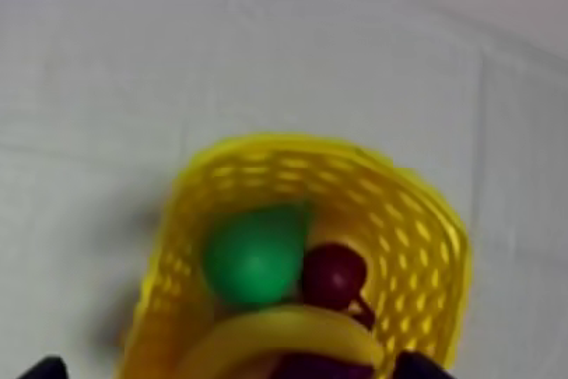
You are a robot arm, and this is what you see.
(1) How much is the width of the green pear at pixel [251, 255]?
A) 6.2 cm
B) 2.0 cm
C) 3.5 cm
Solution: A
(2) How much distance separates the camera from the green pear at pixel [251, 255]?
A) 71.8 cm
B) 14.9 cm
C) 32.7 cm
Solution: C
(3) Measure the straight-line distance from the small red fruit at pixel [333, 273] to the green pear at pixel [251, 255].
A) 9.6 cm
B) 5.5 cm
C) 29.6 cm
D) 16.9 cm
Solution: B
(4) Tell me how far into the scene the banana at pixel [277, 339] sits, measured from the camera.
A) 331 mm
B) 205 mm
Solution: A
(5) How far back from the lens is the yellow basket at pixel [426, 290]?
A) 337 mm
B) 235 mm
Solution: A
